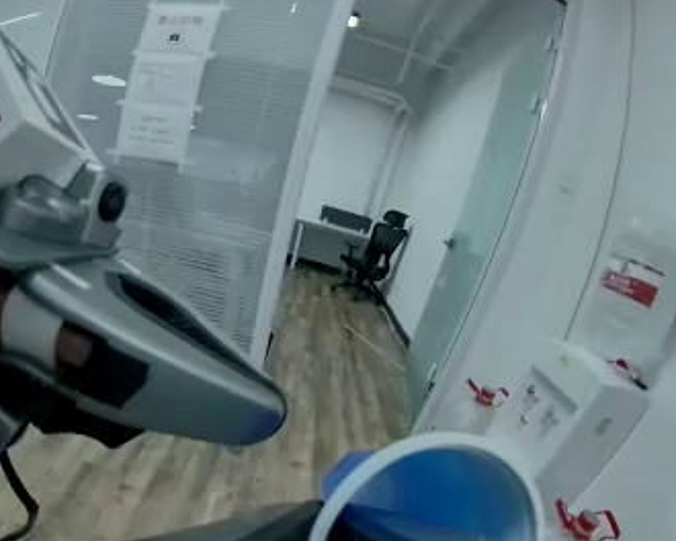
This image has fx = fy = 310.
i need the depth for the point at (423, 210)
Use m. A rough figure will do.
3.37 metres.
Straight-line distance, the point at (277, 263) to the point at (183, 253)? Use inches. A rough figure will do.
16 inches.
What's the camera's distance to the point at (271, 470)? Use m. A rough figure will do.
1.01 metres.
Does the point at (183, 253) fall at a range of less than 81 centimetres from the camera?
No.
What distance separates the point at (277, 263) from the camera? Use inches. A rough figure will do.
50 inches.
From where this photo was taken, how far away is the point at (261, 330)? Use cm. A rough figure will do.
132 centimetres.
